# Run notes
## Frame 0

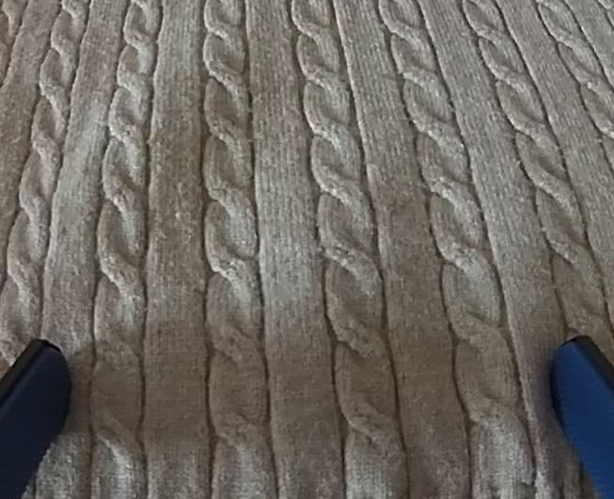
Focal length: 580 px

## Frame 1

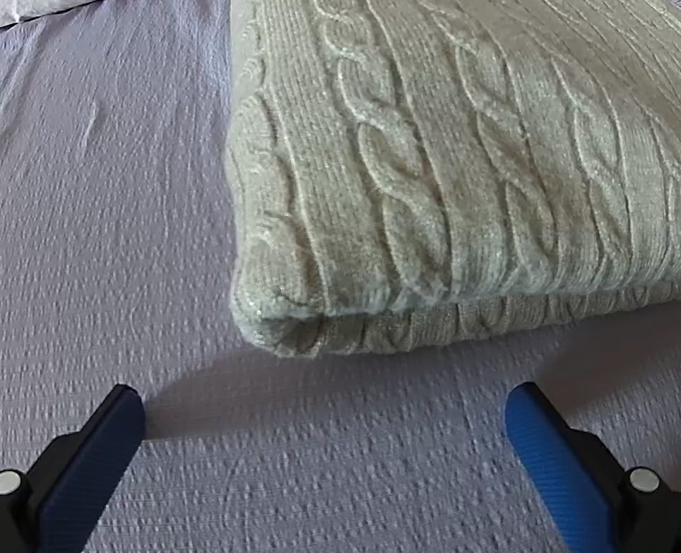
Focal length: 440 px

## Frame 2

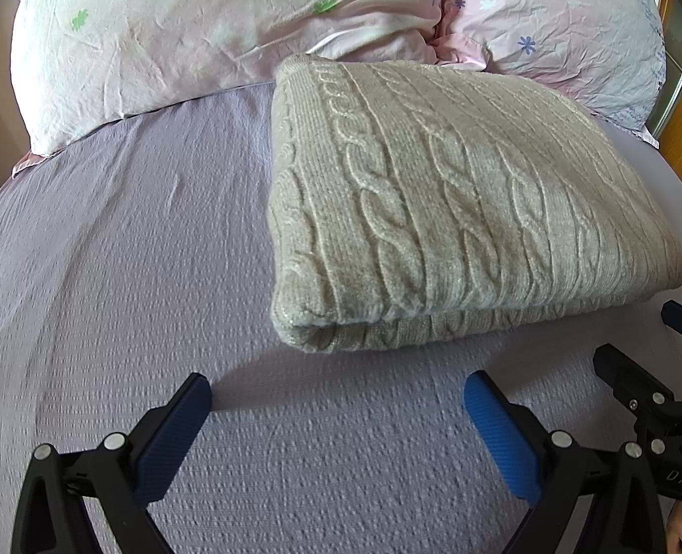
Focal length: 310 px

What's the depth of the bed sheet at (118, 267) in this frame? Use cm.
13.3 cm
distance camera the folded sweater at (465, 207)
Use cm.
9.1 cm
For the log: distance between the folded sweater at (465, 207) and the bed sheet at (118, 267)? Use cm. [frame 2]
16.6 cm
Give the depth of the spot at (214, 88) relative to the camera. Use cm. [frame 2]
24.2 cm
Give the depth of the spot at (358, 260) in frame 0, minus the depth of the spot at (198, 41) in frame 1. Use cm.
-5.9 cm
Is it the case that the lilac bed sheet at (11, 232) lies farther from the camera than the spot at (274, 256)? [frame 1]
yes
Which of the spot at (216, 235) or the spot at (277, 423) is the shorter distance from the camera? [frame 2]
the spot at (277, 423)
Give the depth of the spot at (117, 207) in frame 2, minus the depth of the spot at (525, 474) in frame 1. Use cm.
5.8 cm
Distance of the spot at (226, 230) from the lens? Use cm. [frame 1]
13.4 cm
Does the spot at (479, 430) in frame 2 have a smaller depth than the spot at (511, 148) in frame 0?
yes
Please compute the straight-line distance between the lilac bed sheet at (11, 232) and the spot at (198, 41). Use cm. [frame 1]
12.9 cm
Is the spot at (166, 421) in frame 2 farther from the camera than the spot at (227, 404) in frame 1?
no
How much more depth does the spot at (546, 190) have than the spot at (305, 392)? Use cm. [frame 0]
2.0 cm
